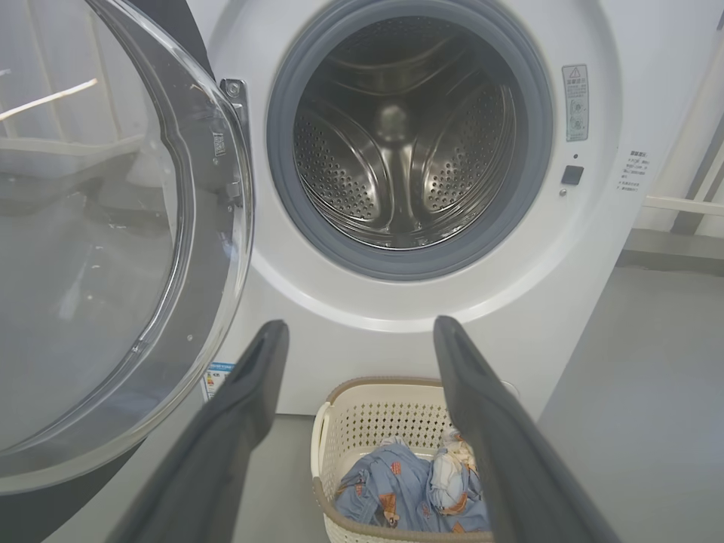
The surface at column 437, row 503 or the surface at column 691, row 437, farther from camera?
surface at column 691, row 437
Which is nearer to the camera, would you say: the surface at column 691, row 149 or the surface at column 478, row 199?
surface at column 478, row 199
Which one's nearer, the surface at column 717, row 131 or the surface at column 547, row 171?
surface at column 547, row 171
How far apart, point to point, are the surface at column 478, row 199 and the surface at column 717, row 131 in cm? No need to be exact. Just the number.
123
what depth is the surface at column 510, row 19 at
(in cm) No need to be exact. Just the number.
35
